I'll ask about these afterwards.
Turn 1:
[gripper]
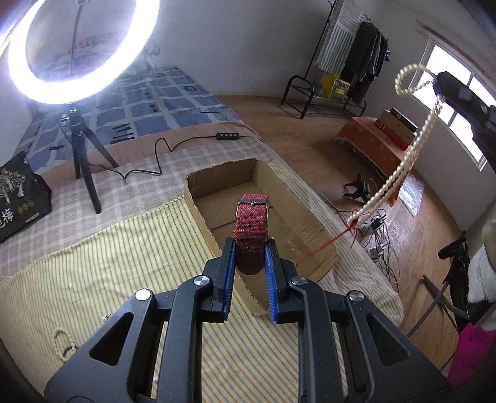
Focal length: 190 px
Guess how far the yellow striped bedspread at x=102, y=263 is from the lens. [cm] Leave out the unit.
23.0
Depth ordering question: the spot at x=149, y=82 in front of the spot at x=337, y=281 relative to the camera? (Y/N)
N
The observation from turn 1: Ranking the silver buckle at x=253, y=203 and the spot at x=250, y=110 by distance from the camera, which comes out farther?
spot at x=250, y=110
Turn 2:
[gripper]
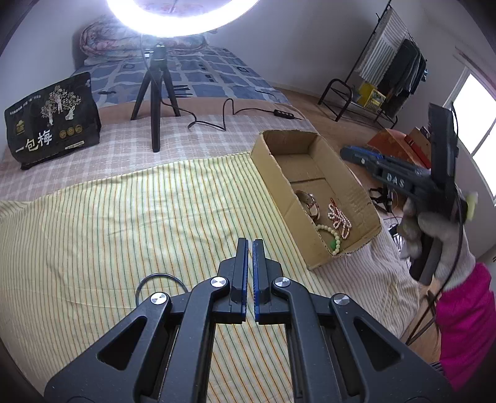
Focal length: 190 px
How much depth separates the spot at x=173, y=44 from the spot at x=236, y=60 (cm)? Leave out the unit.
24.4
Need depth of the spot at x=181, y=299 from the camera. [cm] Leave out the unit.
6.3
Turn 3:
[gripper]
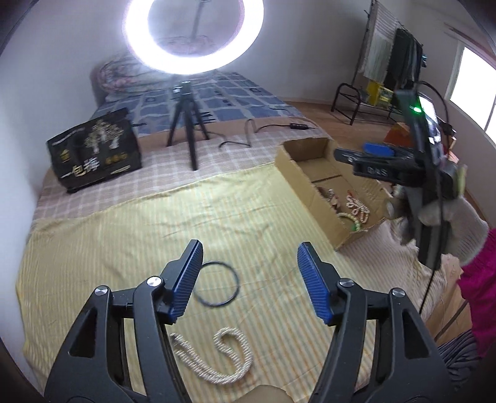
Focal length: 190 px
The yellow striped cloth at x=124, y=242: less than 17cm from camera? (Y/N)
N
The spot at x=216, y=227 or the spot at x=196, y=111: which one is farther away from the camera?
spot at x=196, y=111
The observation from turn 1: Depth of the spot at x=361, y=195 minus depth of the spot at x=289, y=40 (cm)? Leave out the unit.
-44.6
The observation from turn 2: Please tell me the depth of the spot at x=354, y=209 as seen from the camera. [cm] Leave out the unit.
35.5
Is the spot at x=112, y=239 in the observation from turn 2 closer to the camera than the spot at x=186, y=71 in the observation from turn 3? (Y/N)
Y
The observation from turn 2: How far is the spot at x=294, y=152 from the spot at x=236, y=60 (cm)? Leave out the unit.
92.2
